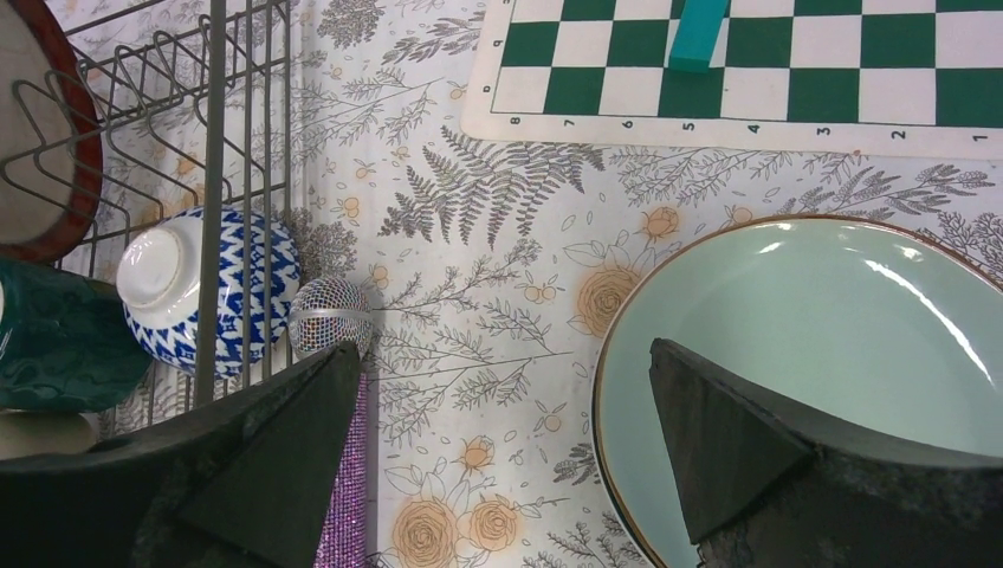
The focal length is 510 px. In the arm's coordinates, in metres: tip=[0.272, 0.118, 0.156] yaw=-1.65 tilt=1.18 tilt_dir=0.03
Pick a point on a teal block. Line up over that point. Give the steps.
Teal block: at (687, 42)
Where the gripper would land: (576, 396)
Offset right in the image: about 0.079 m
Offset up in the image: about 0.213 m
Image right, in the arm's axes = (cos(yaw), sin(yaw)) = (cos(-1.65), sin(-1.65)) = (-0.079, -0.997)
Image up, in the arm's axes = (-sin(yaw), cos(yaw)) = (0.997, -0.079)
Move = offset right * image right + offset up * image up = 0.079 * (-0.079, -0.997) + 0.213 * (0.997, -0.079) = (0.206, -0.096) m
Goal = tip + move = (0.272, 0.118) + (0.206, -0.096) = (0.478, 0.022) m
Length of the move = sqrt(0.206^2 + (-0.096)^2) = 0.227 m
Lined up to begin with (within 0.02 m)? 0.227 >= 0.02, so no
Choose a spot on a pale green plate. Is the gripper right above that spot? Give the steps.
Pale green plate: at (830, 307)
Where the gripper would land: (576, 396)
Offset right in the image: about 0.135 m
Offset up in the image: about 0.043 m
Image right, in the arm's axes = (cos(yaw), sin(yaw)) = (cos(-1.65), sin(-1.65)) = (-0.079, -0.997)
Image up, in the arm's axes = (-sin(yaw), cos(yaw)) = (0.997, -0.079)
Move = offset right * image right + offset up * image up = 0.135 * (-0.079, -0.997) + 0.043 * (0.997, -0.079) = (0.032, -0.138) m
Goal = tip + move = (0.272, 0.118) + (0.032, -0.138) = (0.304, -0.020) m
Length of the move = sqrt(0.032^2 + (-0.138)^2) = 0.142 m
Lined up (within 0.02 m)? 0.142 >= 0.02, so no
